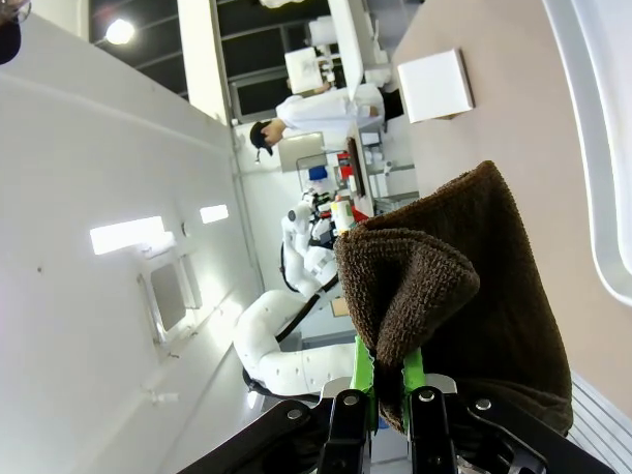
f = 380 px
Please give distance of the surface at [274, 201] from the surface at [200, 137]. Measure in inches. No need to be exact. It comes to 63 inches.
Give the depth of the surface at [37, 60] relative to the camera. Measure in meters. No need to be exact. 1.67 meters.
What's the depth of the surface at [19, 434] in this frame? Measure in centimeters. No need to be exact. About 114 centimeters from the camera.
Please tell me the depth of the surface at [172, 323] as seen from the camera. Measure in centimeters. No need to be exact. The surface at [172, 323] sits about 298 centimeters away.
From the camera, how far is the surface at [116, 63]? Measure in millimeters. Around 2684 millimeters.
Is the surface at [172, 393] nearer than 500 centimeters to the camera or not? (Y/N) Y
